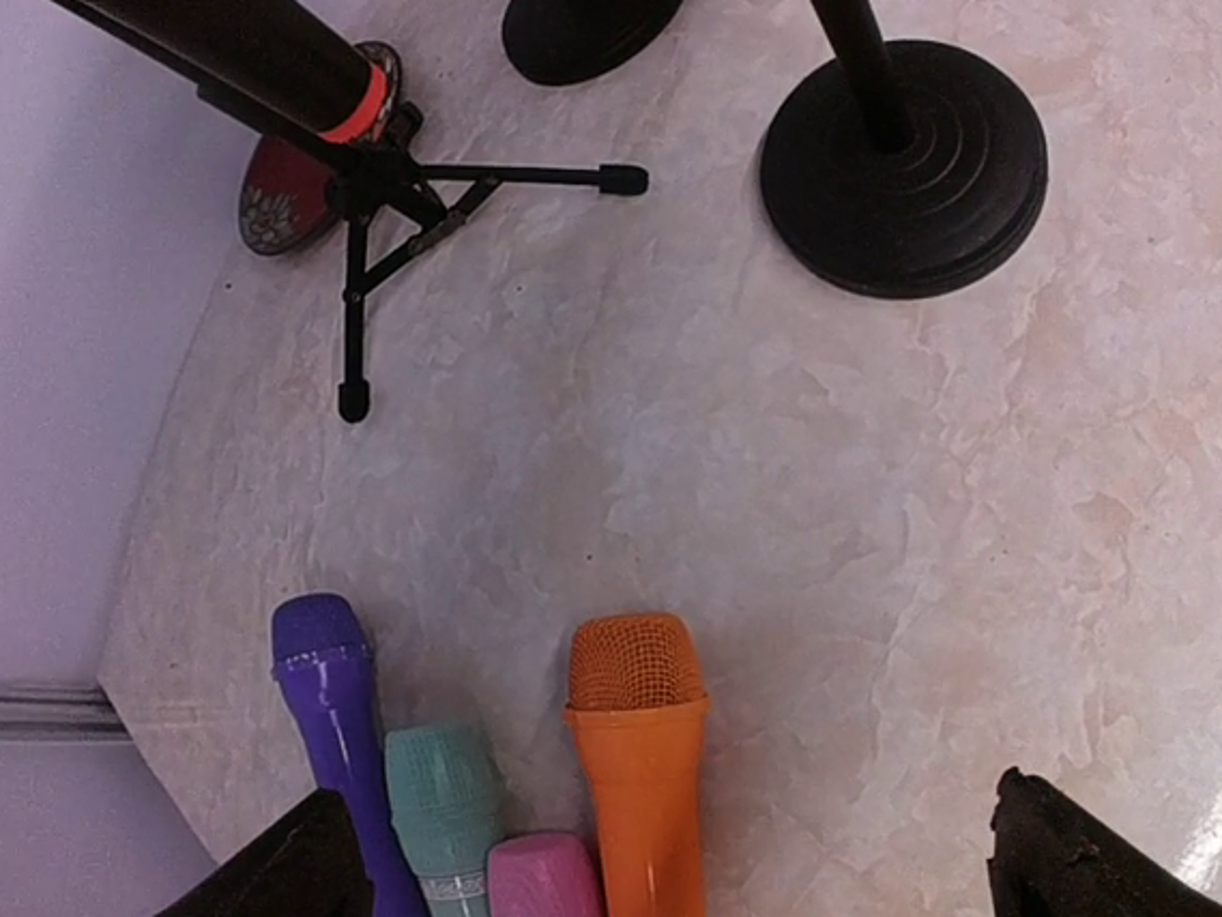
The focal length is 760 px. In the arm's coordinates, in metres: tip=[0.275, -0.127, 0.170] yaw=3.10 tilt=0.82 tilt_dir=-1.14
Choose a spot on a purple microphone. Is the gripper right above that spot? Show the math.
Purple microphone: pixel (325, 671)
Going straight down, the gripper lands at: (891, 714)
Gap right in the image ≈ -0.229 m
Gap up in the image ≈ 0.013 m
Image right, in the arm's axes = (cos(yaw), sin(yaw)) = (cos(3.10), sin(3.10)) = (-0.999, 0.042)
Image up, in the arm's axes = (-sin(yaw), cos(yaw)) = (-0.042, -0.999)
Move = gap right × image right + gap up × image up = -0.229 × (-0.999, 0.042) + 0.013 × (-0.042, -0.999) = (0.228, -0.023) m
New position = tip + move = (0.275, -0.127) + (0.228, -0.023) = (0.503, -0.150) m
Length of the move = √(0.228² + (-0.023)²) = 0.229 m
Lined up (within 0.02 m)? 0.229 ≥ 0.02, so no
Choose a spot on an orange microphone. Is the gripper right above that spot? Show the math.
Orange microphone: pixel (638, 699)
Going straight down, the gripper lands at: (891, 714)
Gap right in the image ≈ -0.069 m
Gap up in the image ≈ 0.009 m
Image right, in the arm's axes = (cos(yaw), sin(yaw)) = (cos(3.10), sin(3.10)) = (-0.999, 0.042)
Image up, in the arm's axes = (-sin(yaw), cos(yaw)) = (-0.042, -0.999)
Move = gap right × image right + gap up × image up = -0.069 × (-0.999, 0.042) + 0.009 × (-0.042, -0.999) = (0.069, -0.012) m
New position = tip + move = (0.275, -0.127) + (0.069, -0.012) = (0.344, -0.139) m
Length of the move = √(0.069² + (-0.012)²) = 0.070 m
Lined up (within 0.02 m)? 0.070 ≥ 0.02, so no
